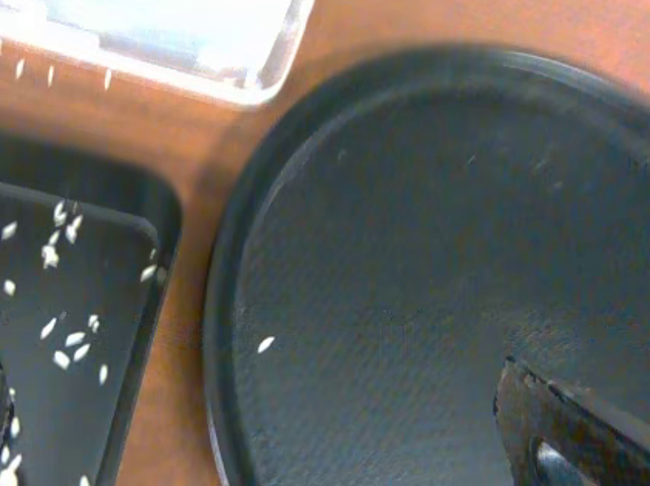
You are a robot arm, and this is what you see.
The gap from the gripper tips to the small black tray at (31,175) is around 194 mm.
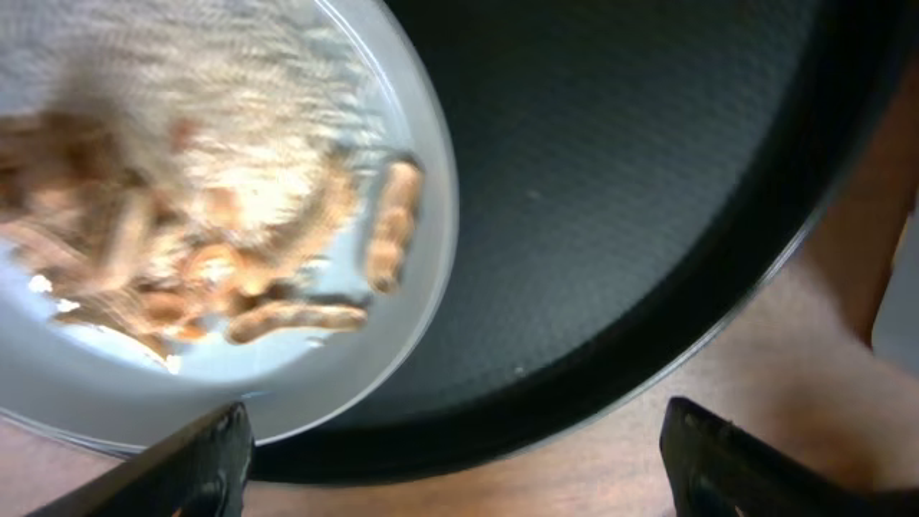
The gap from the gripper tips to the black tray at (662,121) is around 134 mm.
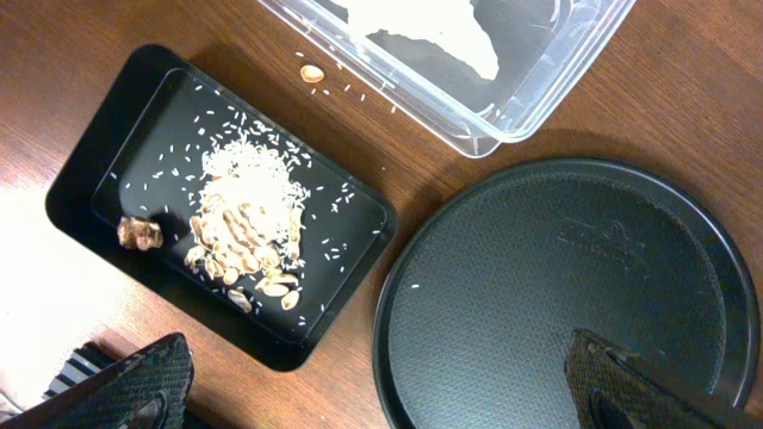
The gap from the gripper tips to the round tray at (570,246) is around 336 mm.
